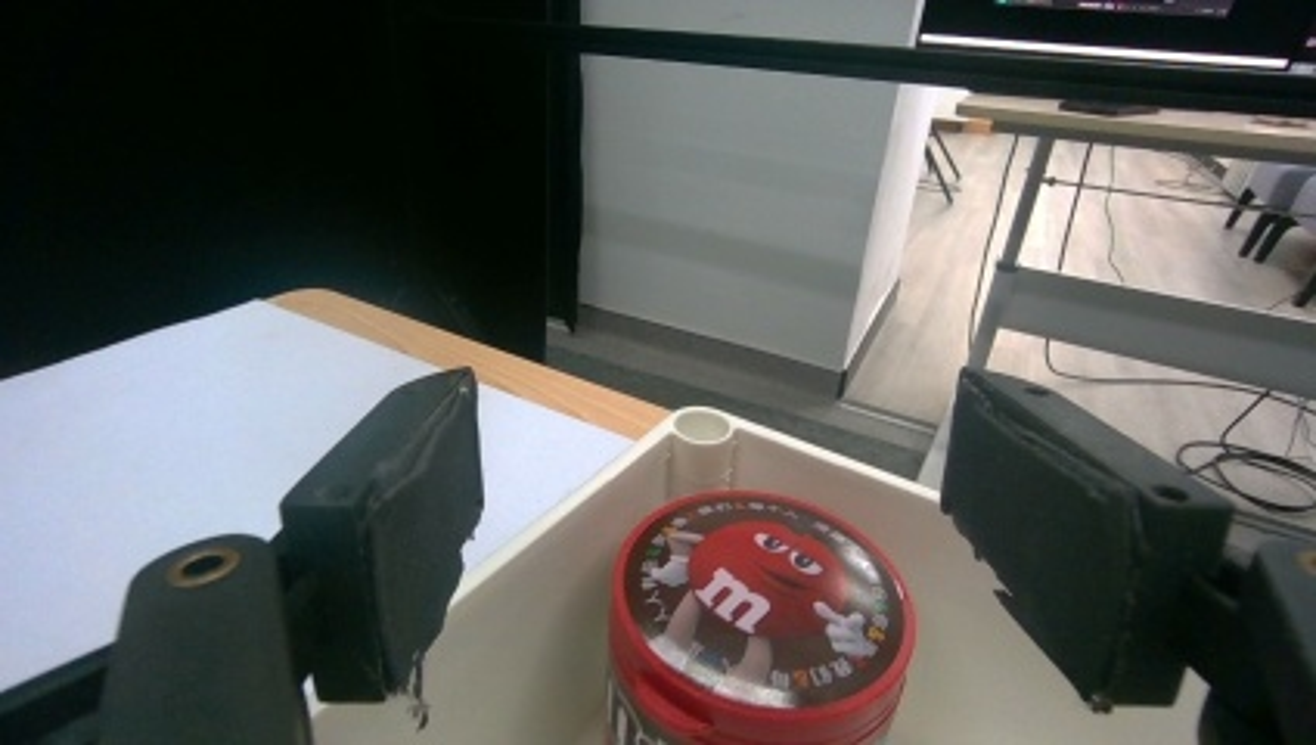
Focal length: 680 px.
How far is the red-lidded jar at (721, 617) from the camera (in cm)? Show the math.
Physical size: about 6.3 cm
Opposite edges: (609, 617), (914, 617)
Apparent size = 914 - 609 = 305 px
Depth = focal length * physical size / apparent size = 680 * 6.3 / 305 = 14.0 cm
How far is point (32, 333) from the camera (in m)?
0.850
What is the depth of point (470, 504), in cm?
8.5
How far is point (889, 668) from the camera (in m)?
0.129
